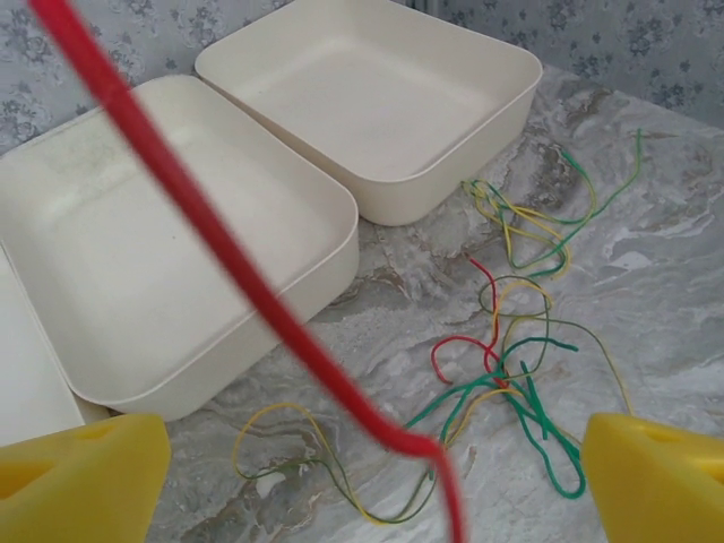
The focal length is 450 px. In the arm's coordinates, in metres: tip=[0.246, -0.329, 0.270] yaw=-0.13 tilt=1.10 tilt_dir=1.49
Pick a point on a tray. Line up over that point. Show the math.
Tray: at (152, 330)
Spot straight below the gripper: below the image
Error right in the image ~ -0.228 m
Error up in the image ~ 0.175 m
Image right, in the arm's axes = (cos(yaw), sin(yaw)) = (cos(-0.13), sin(-0.13)) = (0.992, -0.130)
Image up, in the arm's axes = (-sin(yaw), cos(yaw)) = (0.130, 0.992)
Move = error right * image right + error up * image up = -0.228 * (0.992, -0.130) + 0.175 * (0.130, 0.992) = (-0.203, 0.203) m
Goal = tip + move = (0.246, -0.329) + (-0.203, 0.203) = (0.043, -0.126) m
Length of the move = sqrt((-0.203)**2 + 0.203**2) = 0.287 m
Lined up before the move (within 0.02 m)? 0.287 >= 0.02, so no
